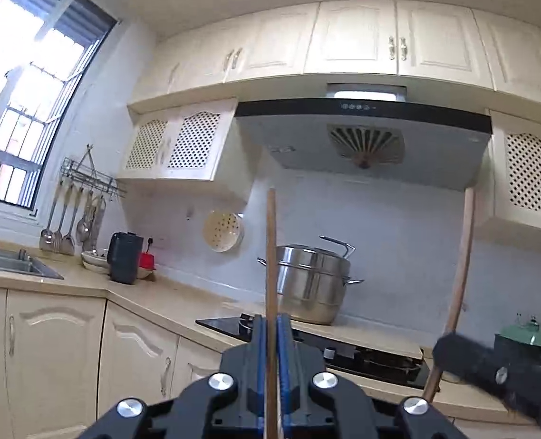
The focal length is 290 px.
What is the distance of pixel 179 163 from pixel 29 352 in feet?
3.467

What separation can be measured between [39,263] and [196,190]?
2.800 feet

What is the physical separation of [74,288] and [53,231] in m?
0.596

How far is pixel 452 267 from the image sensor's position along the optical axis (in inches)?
40.43

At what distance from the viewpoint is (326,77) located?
3.371ft

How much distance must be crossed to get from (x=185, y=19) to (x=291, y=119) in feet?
3.844

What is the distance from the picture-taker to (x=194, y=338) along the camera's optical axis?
781 mm

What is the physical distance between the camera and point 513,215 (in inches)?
28.26

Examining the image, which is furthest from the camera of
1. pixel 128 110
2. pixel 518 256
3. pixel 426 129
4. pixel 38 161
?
pixel 128 110

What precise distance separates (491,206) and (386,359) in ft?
1.996

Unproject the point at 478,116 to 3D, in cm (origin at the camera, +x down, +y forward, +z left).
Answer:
(-32.4, 67.1, -61.1)

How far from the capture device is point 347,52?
0.993 metres

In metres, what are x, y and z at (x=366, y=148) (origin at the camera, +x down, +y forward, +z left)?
(-0.276, 1.060, -0.366)

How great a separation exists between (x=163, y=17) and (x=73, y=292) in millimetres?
1646

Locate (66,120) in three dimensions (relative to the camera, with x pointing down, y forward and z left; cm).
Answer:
(-56.9, 124.5, 109.4)

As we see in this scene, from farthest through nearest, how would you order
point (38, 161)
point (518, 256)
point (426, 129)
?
point (38, 161)
point (518, 256)
point (426, 129)

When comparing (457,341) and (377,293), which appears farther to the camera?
(377,293)

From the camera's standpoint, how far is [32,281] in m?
0.696

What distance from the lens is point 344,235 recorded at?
125.8 centimetres

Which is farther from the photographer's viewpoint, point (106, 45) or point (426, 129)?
point (106, 45)

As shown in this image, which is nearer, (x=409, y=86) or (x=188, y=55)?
(x=409, y=86)

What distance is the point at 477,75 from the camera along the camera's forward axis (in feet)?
2.496

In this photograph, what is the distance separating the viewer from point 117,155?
155.0cm
